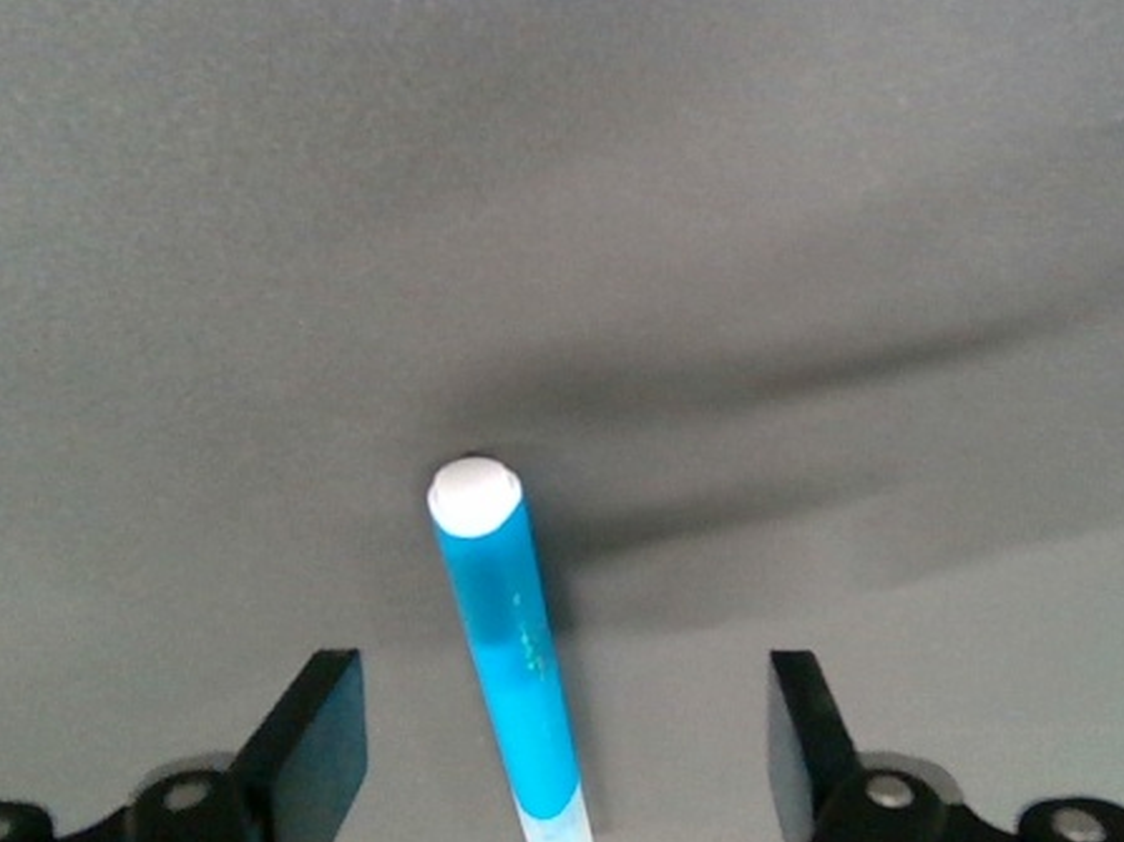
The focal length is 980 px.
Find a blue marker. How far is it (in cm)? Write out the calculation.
Location: (506, 662)
Opposite edges: (480, 684), (558, 664)
Apparent size = sqrt((558 - 480)**2 + (684 - 664)**2) = 81 px
Real size ~ 1.5 cm
Depth = focal length * real size / apparent size = 980 * 1.5 / 81 = 18.1 cm
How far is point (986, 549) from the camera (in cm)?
17.9
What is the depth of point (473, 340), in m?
0.148
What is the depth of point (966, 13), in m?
0.120
